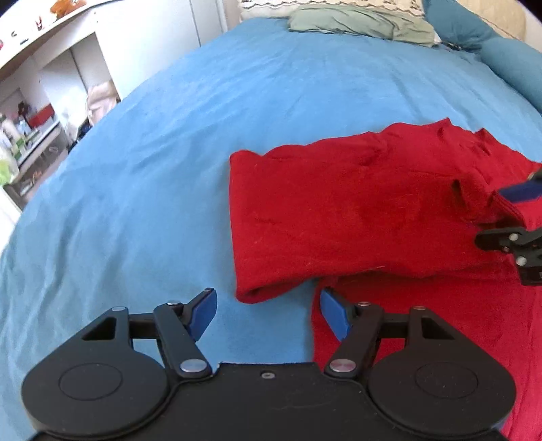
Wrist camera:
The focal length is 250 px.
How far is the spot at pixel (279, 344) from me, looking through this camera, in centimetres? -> 14.0 centimetres, roughly.
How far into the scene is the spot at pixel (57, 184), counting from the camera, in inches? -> Roughly 9.9 inches.
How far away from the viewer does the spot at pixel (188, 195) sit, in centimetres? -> The spot at pixel (188, 195) sits about 22.4 centimetres away.
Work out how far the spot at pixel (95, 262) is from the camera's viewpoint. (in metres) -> The spot at pixel (95, 262) sits about 0.187 metres away.
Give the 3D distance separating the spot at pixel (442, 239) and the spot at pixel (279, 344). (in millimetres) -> Approximately 138 millimetres.
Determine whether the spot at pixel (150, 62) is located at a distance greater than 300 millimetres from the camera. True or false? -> True.
